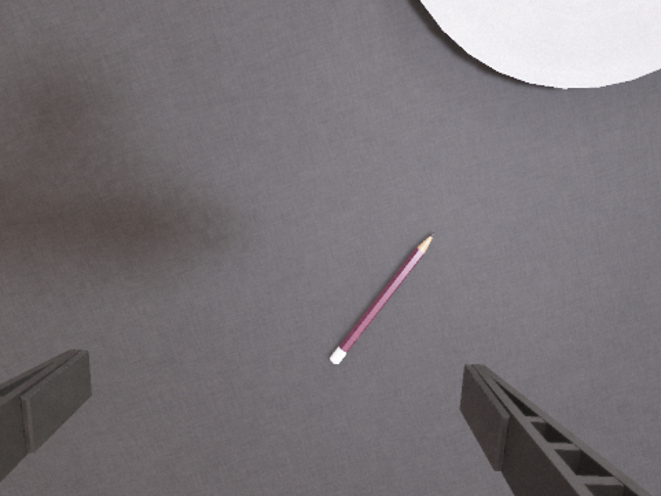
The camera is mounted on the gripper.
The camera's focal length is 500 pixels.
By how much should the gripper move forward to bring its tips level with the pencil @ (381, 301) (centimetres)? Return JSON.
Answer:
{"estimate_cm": 25.3}
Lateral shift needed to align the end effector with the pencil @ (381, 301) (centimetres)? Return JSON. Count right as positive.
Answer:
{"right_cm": 5.7}
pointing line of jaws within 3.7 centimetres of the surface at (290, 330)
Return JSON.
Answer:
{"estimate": false}
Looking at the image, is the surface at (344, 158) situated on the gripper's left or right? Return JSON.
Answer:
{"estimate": "right"}
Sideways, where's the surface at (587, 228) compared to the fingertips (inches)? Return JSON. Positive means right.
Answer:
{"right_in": 8.3}
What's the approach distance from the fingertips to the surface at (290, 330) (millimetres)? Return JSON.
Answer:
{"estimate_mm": 260}
